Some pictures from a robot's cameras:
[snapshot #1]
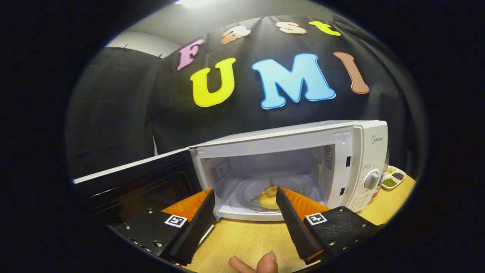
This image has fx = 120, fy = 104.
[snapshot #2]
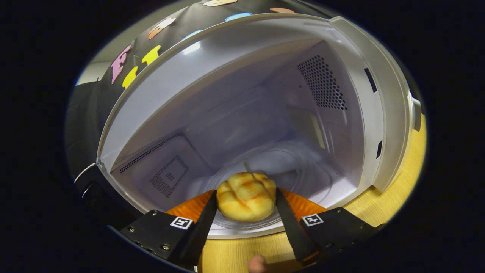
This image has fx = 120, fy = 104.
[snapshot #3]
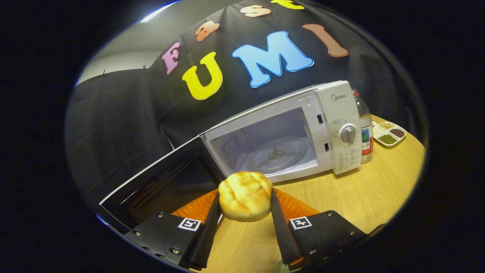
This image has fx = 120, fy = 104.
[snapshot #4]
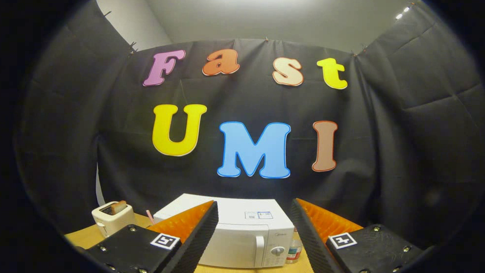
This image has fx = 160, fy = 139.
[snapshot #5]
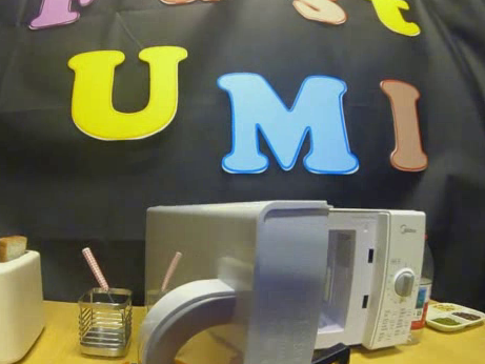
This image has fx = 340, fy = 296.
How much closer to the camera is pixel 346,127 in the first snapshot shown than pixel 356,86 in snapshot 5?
74.6 cm

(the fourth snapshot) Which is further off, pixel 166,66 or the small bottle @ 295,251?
Pixel 166,66

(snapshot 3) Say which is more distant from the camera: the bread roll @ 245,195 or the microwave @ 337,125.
The microwave

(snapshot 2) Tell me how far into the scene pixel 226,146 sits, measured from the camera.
Roughly 30.7 cm

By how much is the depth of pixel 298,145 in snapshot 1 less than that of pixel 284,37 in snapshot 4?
156.4 cm

